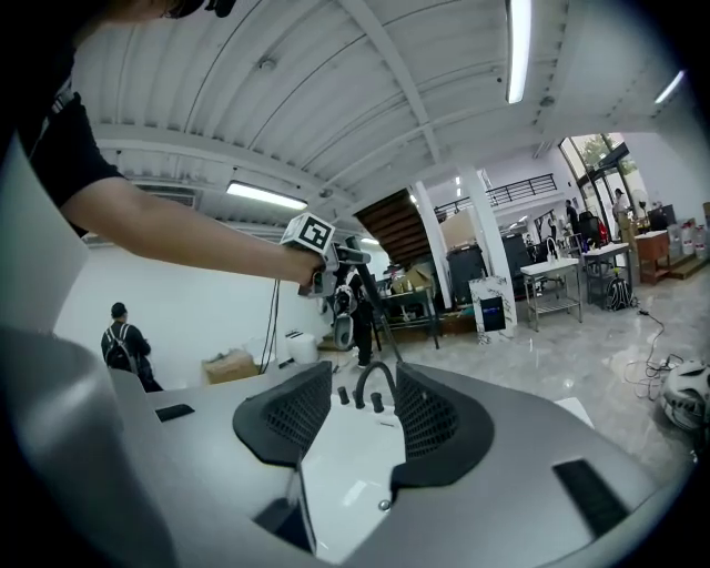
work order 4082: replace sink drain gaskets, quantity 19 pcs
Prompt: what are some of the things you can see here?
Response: a sink, an outstretched arm, ceiling lights, tables, a cardboard box, people

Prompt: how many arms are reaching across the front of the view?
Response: just one arm is reaching across.

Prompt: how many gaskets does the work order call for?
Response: 19 pcs

Prompt: Compare the faucet near (373,365) with the spot at (408,273): which one is closer to the camera? Use a full sentence.
Response: Between the faucet near (373,365) and the spot at (408,273), the one closer to the camera is the faucet near (373,365).

Prompt: Which is farther away in this picture, the spot at (345,256) or the spot at (477,343)? Use a full sentence.
Response: Comparing the spot at (345,256) with the spot at (477,343), the object at greater depth is the spot at (477,343).

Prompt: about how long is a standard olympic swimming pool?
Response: an olympic pool is 50 metres long.

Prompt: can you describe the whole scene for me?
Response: it's a fisheye view of a big white room with a shiny floor and long ceiling lights, with a gripper over a white sink up close. someone's bare arm reaches across holding a device with a black and white marker on it. other people stand further back, near tables and along the wall.

